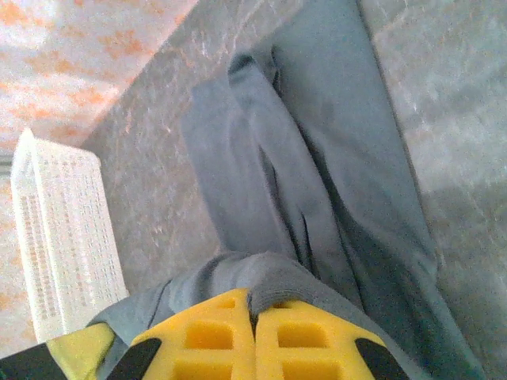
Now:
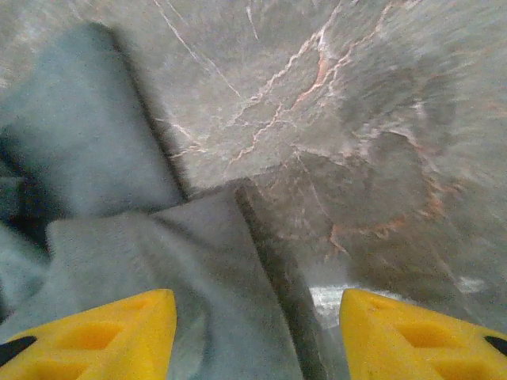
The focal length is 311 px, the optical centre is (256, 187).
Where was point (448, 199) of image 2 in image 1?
out of view
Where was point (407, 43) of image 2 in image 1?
out of view
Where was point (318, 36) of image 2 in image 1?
out of view
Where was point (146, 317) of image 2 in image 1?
on the gripper
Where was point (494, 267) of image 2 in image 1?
out of view
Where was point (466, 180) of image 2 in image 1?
out of view
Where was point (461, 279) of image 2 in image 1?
out of view
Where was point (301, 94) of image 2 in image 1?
out of view
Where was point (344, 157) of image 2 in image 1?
out of view
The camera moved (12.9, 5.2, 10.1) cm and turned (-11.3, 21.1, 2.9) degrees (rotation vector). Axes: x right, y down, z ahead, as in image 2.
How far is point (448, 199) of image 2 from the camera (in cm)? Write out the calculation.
Same point in image 1: out of view, so can't triangulate
Depth ≈ 8.4 cm
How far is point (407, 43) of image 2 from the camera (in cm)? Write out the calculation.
Same point in image 1: out of view, so can't triangulate
Depth ≈ 7.8 cm
